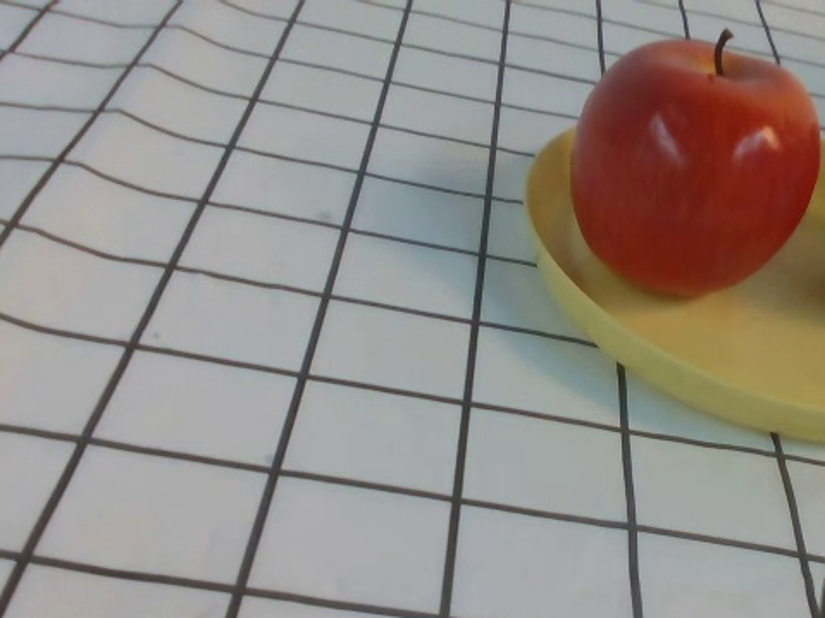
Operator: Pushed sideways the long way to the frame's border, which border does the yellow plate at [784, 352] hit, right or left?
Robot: left
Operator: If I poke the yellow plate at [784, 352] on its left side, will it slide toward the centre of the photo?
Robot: no
